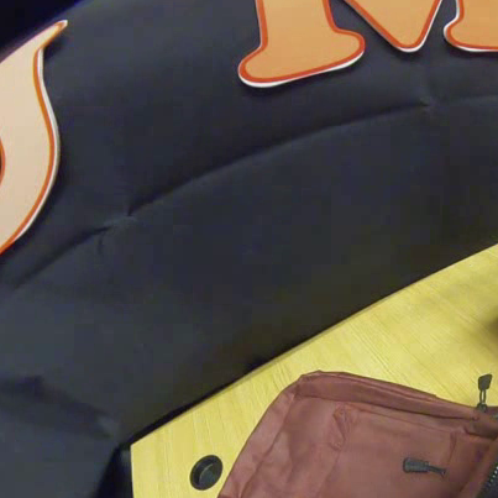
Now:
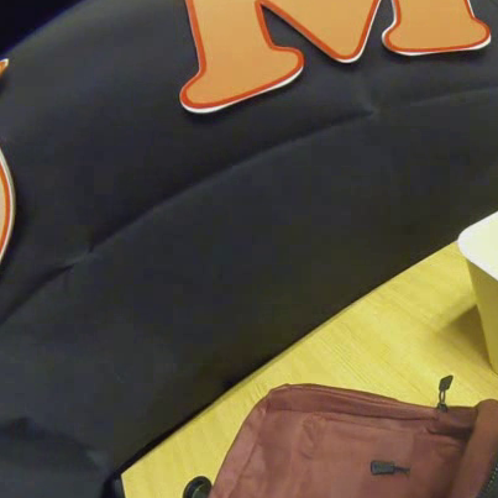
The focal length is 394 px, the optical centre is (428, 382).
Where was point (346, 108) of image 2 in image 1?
[403, 97]
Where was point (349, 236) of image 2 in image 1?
[393, 227]
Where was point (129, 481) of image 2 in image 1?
[137, 453]
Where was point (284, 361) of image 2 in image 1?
[312, 347]
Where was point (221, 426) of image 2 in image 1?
[241, 408]
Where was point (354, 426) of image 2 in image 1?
[380, 419]
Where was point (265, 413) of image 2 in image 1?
[293, 399]
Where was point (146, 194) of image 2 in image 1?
[192, 163]
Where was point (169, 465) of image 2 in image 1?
[182, 442]
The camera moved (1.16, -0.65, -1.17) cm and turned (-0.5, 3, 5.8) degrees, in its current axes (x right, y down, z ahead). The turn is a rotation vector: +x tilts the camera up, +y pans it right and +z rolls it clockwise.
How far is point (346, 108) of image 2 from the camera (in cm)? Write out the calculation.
In image 1: (403, 97)
Lens distortion: too large to triangulate
Depth ≈ 31.6 cm
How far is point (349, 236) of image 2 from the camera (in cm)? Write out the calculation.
In image 1: (393, 227)
Lens distortion: too large to triangulate
Depth ≈ 47.7 cm
